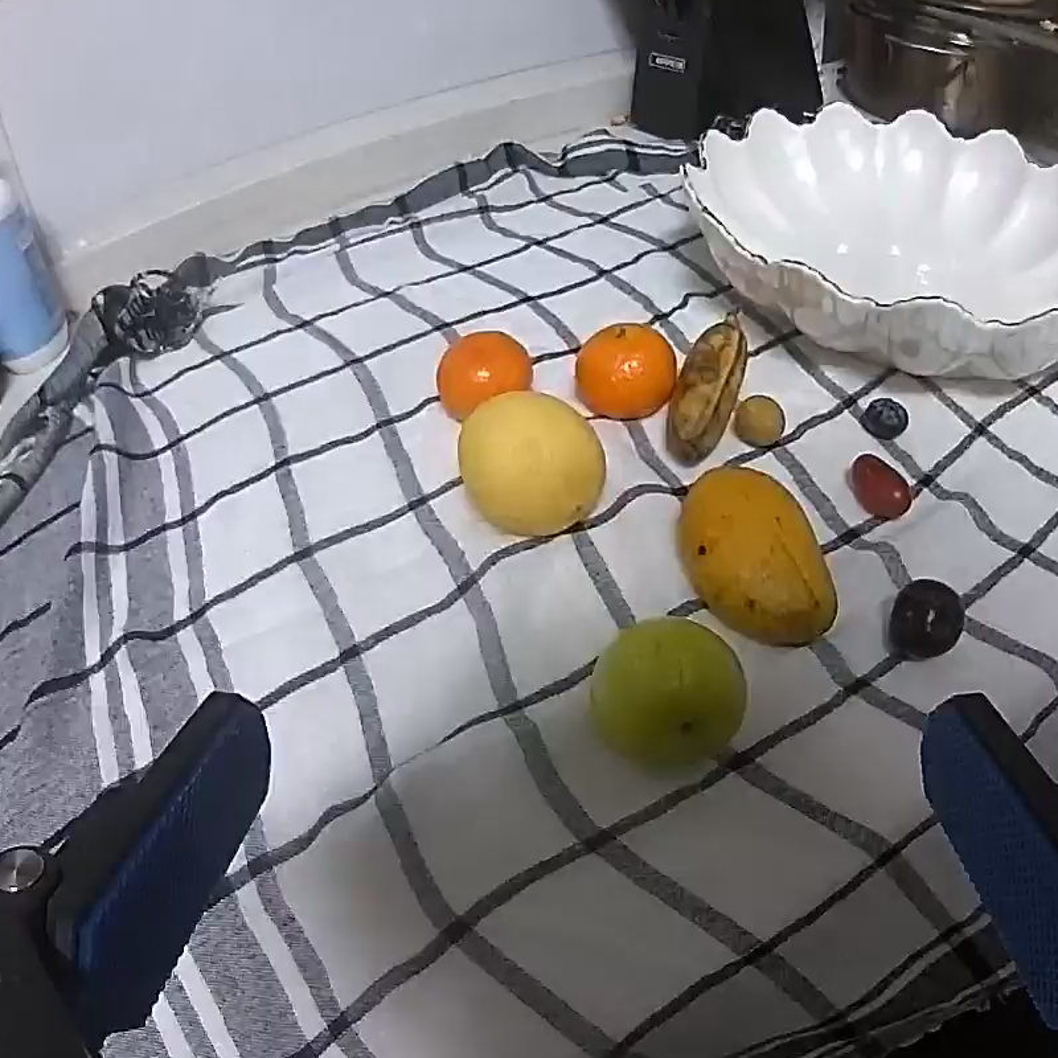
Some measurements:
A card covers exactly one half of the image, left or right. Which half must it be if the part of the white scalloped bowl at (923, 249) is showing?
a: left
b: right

a: left

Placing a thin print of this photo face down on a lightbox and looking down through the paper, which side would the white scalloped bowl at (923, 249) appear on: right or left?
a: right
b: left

b: left

